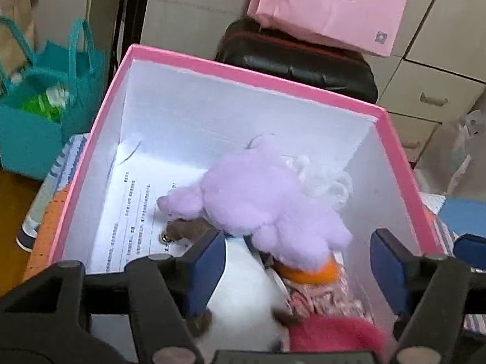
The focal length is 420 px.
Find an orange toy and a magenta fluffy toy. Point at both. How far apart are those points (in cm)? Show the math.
Orange toy: pixel (330, 273), depth ≈ 27.3 cm
Magenta fluffy toy: pixel (249, 195), depth ≈ 25.8 cm
Offset in the image plane ≈ 7.7 cm
Depth offset = 27.3 - 25.8 = 1.5 cm
Total distance = √(offset in the image plane² + depth offset²) = √(7.7² + 1.5²) = 7.8 cm
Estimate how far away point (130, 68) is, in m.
0.284
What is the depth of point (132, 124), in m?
0.319
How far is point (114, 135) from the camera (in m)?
0.288
